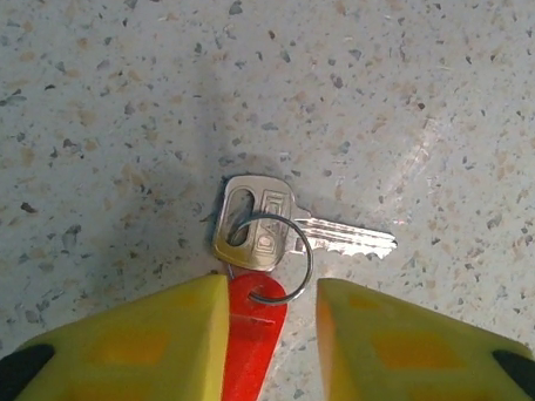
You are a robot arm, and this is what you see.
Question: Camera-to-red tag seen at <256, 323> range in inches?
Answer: 4.6

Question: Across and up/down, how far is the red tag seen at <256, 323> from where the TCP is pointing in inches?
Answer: 0.1 to the left, 0.9 down

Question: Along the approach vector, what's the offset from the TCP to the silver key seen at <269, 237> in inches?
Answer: 1.1

